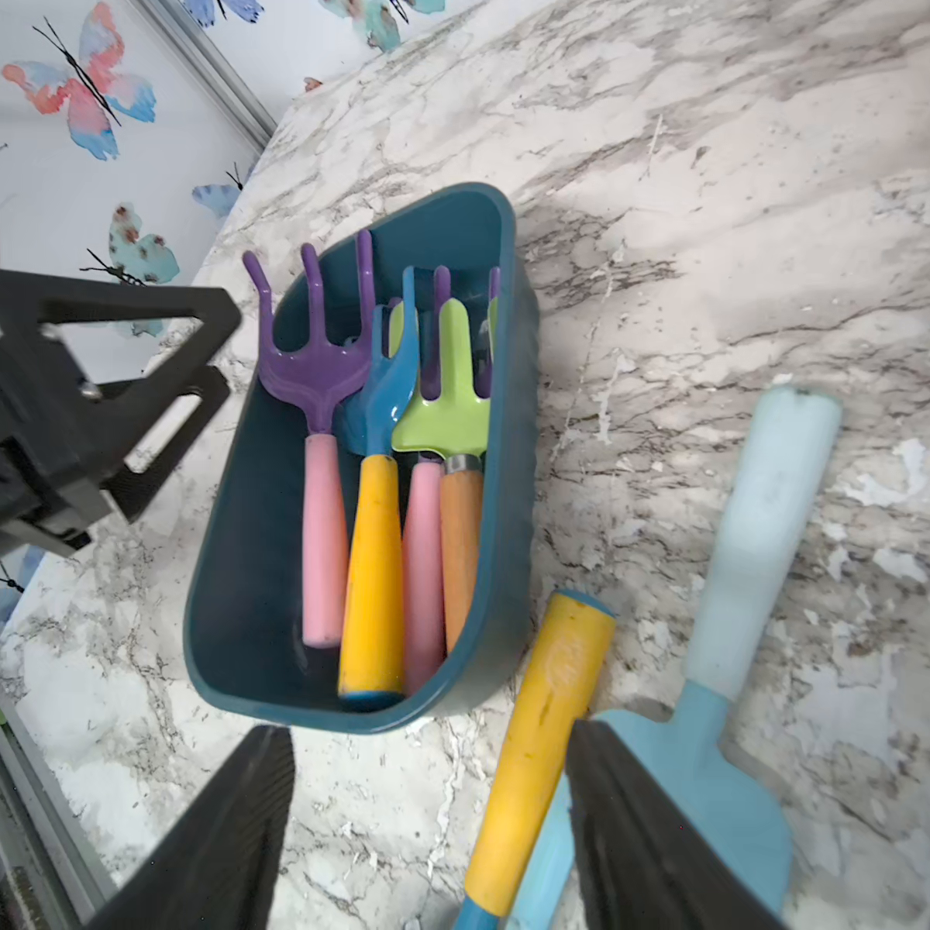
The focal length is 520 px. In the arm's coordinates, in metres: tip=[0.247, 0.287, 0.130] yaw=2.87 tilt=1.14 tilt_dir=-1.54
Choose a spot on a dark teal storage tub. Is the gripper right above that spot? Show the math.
Dark teal storage tub: at (251, 666)
Where the gripper would land: (607, 796)
Offset right in the picture ≈ -0.151 m
Offset up in the picture ≈ 0.051 m
Picture right, in the arm's axes = (cos(yaw), sin(yaw)) = (cos(2.87), sin(2.87)) = (-0.963, 0.268)
Picture up, in the arm's axes = (-sin(yaw), cos(yaw)) = (-0.268, -0.963)
Move = offset right × picture right + offset up × picture up = -0.151 × (-0.963, 0.268) + 0.051 × (-0.268, -0.963) = (0.132, -0.090) m
Goal = tip + move = (0.247, 0.287) + (0.132, -0.090) = (0.379, 0.197) m
Length of the move = √(0.132² + (-0.090)²) = 0.160 m
Lined up (within 0.02 m)? 0.160 ≥ 0.02, so no
